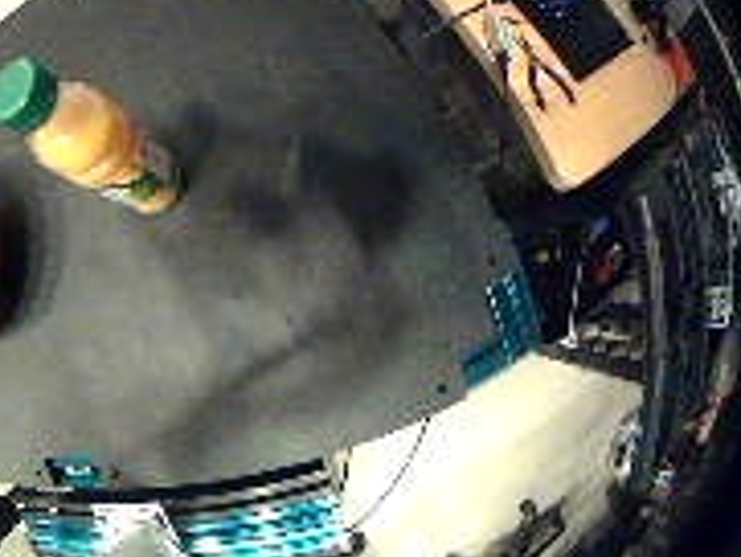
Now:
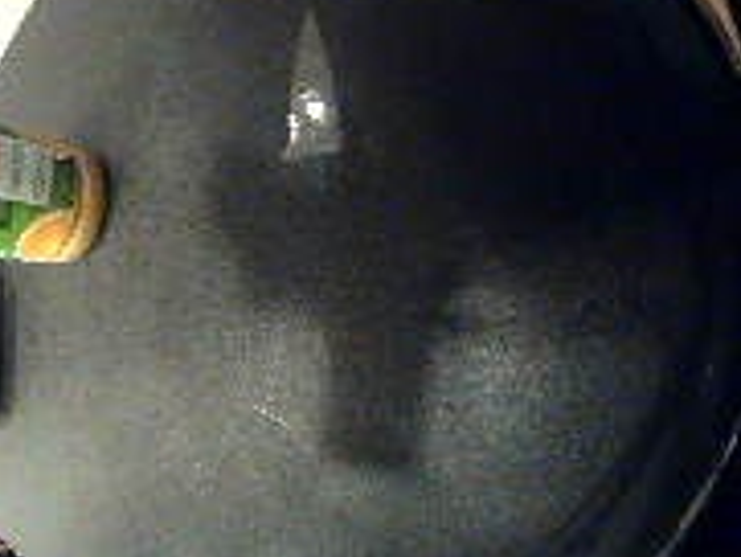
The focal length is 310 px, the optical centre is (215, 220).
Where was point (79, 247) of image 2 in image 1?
[164, 206]
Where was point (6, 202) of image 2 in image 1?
[158, 179]
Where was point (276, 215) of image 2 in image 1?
[272, 209]
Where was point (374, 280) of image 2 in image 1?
[302, 235]
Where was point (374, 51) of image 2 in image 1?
[318, 161]
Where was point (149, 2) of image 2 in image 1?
[210, 72]
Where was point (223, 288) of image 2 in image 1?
[246, 233]
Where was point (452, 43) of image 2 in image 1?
[345, 166]
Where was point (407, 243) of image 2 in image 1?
[314, 226]
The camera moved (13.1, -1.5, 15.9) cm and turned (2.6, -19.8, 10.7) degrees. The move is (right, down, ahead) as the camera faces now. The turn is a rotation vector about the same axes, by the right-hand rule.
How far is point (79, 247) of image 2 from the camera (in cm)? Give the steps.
Same point in image 1: (164, 206)
Lens distortion: small
With the camera's turn undone = (164, 206) rotated by (-2.6, 19.8, -10.7) degrees = (271, 220)
Parallax in x = 271 - 79 = 192 px
Pixels from centre = 271 - 215 = 56 px
Depth = (focal length * move right - pixels from centre * move ahead) / parallax = (310 * 13.1 - 56 * 15.9) / 192 = (4061 - 890.4) / 192 = 3170.6 / 192 = 16.5 cm
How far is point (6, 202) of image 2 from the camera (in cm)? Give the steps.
Same point in image 1: (158, 179)
Lens distortion: too large to triangulate
Depth by eye: about 11.8 cm
